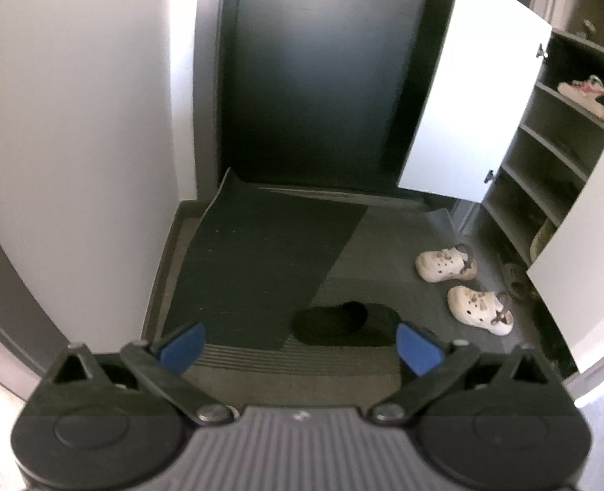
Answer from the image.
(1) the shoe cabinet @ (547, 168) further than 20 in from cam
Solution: Yes.
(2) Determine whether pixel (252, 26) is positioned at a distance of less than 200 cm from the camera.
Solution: Yes.
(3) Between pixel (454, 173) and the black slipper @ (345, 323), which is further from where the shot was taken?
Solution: pixel (454, 173)
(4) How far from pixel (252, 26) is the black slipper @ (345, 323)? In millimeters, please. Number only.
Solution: 932
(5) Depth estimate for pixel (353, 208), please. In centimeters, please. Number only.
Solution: 111.0
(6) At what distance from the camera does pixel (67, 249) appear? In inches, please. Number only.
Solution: 11.7
